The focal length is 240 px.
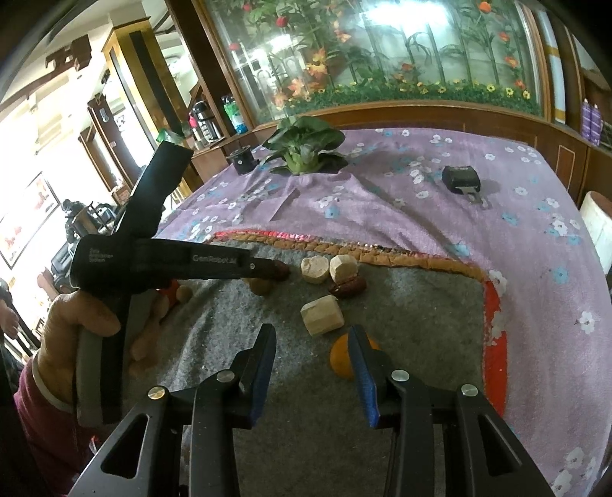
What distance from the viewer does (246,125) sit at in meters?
1.335

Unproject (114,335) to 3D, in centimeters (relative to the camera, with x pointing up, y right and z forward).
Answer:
(-4.2, -12.9, 11.2)

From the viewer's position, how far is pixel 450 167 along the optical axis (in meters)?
0.264

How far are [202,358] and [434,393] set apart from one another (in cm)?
20.5

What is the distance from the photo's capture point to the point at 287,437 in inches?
5.37

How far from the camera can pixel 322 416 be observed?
142 mm

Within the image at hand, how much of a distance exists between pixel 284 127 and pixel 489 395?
1.572 feet

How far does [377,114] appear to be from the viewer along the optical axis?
97.4cm

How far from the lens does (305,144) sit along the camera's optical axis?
1.164 ft

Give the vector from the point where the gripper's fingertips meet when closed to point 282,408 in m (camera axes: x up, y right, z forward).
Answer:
(-0.064, -0.020, 0.024)

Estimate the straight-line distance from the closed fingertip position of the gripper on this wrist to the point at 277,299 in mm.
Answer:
103

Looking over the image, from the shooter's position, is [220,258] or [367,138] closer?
[220,258]

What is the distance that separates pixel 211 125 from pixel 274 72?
74.5 cm

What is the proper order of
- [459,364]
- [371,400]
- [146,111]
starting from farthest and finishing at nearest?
[146,111] > [459,364] > [371,400]

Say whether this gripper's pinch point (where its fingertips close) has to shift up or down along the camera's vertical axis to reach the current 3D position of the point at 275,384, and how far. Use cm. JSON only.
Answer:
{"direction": "down", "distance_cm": 5.2}

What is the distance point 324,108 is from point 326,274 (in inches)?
50.63

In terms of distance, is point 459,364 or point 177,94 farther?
point 177,94

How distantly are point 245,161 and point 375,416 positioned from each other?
613 mm

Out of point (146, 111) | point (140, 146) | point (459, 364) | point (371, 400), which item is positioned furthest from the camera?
point (140, 146)

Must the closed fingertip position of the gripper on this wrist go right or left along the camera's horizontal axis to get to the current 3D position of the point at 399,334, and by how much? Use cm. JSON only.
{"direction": "right", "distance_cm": 6.8}

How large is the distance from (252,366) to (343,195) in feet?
0.902

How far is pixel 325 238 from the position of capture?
10.19 inches

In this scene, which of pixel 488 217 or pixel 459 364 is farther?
pixel 488 217

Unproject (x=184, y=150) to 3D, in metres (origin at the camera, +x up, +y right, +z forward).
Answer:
(0.087, -0.089, 0.136)

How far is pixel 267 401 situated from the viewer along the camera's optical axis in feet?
0.524

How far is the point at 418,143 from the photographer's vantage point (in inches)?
16.07

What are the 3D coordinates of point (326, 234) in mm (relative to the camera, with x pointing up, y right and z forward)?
(42, 20, 266)
